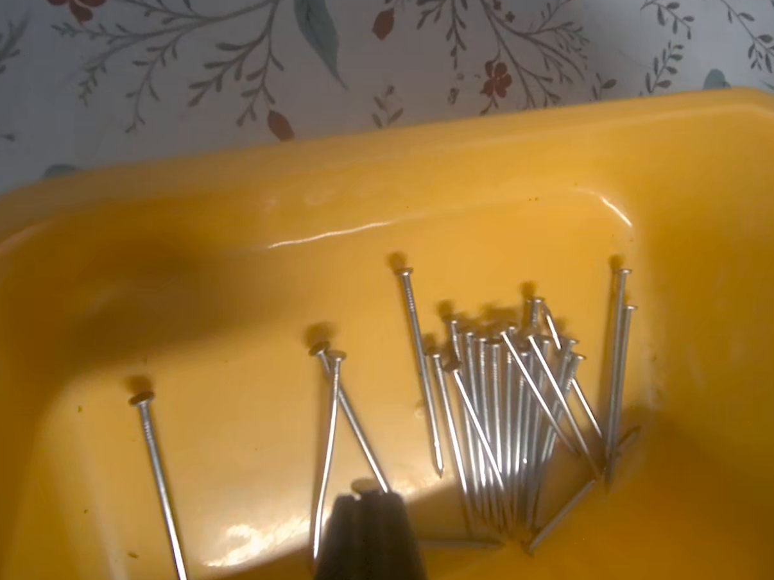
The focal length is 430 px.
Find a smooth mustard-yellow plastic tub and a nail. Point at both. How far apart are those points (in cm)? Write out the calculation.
Smooth mustard-yellow plastic tub: pixel (108, 311), depth ≈ 12.5 cm
Nail: pixel (407, 271), depth ≈ 14.8 cm
Offset across the image ≈ 9.0 cm
Depth offset = 14.8 - 12.5 = 2.3 cm
Straight-line distance = √(offset across the image² + depth offset²) = √(9.0² + 2.3²) = 9.3 cm
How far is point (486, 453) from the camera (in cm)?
16.4
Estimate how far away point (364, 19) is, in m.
0.146
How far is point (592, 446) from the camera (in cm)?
18.3
